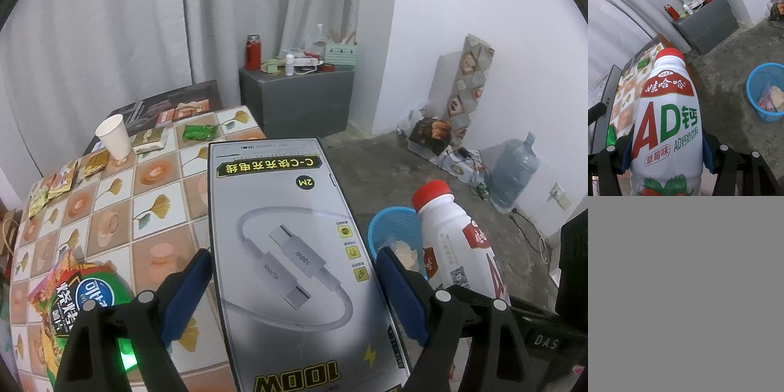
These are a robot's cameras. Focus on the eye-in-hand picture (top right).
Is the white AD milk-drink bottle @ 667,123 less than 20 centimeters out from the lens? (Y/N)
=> Y
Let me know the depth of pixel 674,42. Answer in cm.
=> around 118.8 centimeters
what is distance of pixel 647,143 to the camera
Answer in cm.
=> around 7.5 centimeters
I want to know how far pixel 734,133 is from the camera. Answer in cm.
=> around 56.7 centimeters
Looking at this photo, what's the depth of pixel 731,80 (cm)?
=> around 76.2 centimeters
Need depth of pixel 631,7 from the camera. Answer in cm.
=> around 74.9 centimeters
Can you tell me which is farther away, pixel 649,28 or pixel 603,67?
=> pixel 603,67
